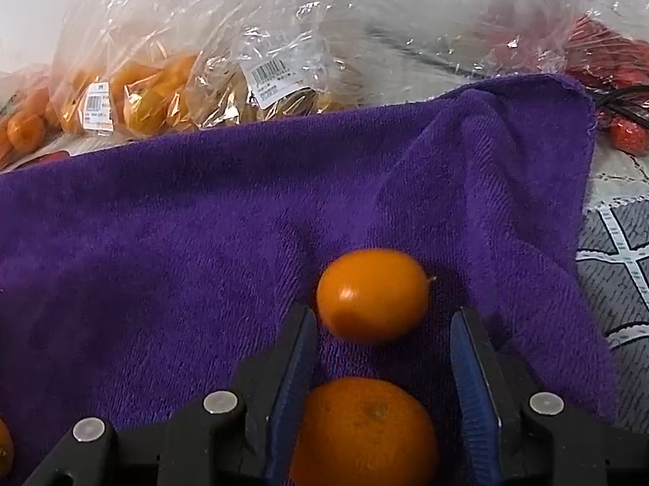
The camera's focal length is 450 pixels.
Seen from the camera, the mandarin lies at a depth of 9.1 centimeters.
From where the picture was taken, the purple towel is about 20.7 centimeters away.
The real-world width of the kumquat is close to 3.6 centimeters.
